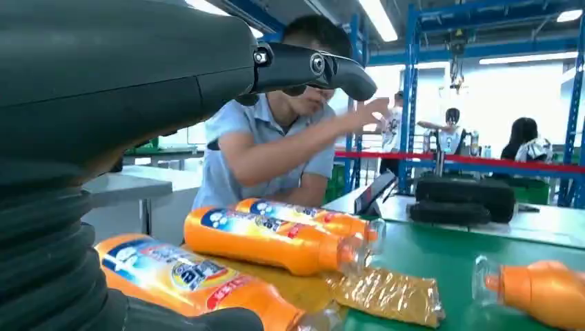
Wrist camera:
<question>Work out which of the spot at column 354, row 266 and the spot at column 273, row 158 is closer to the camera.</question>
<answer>the spot at column 354, row 266</answer>
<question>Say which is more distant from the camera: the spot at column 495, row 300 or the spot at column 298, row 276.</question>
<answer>the spot at column 298, row 276</answer>
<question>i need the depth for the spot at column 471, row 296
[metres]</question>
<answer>0.384 m</answer>
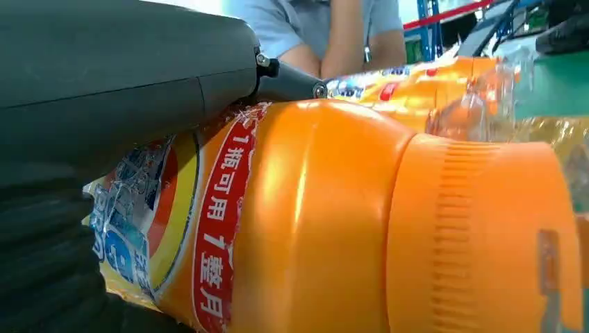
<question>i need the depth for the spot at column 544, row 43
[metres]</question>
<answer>0.495 m</answer>
